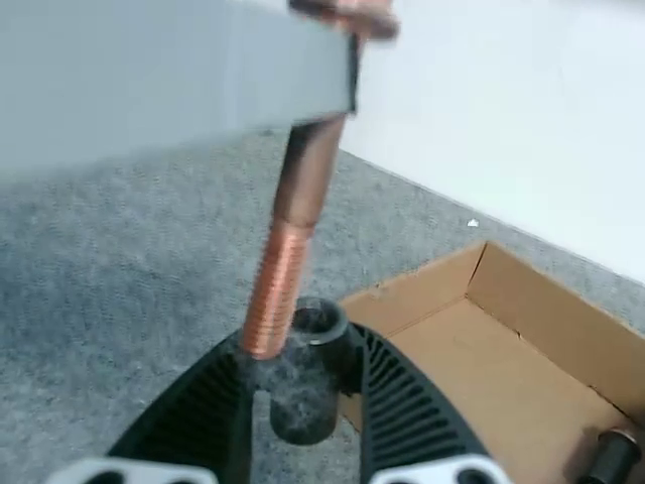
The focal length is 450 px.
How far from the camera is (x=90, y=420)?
0.222m

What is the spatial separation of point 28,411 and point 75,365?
3.2 centimetres

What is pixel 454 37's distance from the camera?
0.424m

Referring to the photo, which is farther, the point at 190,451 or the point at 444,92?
the point at 444,92

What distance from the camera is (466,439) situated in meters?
0.082

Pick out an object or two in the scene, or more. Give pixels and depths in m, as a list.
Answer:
- short black tubular sleeve (306,388): 0.105 m

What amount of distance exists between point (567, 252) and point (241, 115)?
43.5cm

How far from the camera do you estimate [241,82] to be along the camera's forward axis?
0.198 ft

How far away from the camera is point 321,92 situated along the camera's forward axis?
7.8 cm

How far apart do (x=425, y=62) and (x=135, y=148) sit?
44.9 centimetres

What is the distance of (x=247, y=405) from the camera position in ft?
0.316

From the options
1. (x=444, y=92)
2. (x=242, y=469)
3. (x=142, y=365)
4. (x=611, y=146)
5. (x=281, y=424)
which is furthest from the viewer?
(x=444, y=92)

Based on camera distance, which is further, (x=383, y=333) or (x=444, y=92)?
(x=444, y=92)

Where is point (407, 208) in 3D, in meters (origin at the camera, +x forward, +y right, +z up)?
(0.458, 0.074, 0.035)

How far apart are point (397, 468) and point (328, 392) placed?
0.107ft

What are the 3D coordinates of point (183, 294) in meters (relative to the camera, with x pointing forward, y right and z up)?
(0.305, -0.100, -0.035)

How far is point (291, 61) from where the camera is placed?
0.228 feet

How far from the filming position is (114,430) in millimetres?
220
